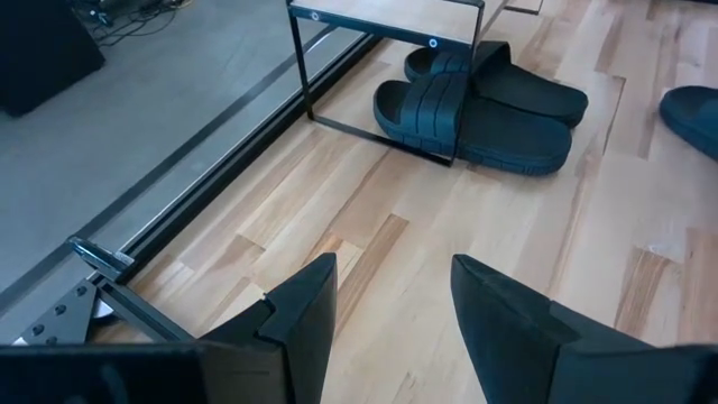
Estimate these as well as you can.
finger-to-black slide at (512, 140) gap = 0.334 m
